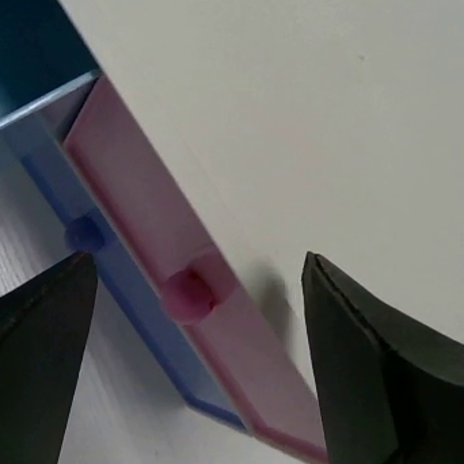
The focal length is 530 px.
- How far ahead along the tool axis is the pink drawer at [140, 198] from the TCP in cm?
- approx. 4 centimetres
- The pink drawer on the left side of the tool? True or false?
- true
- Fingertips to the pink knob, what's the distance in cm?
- approx. 4 centimetres
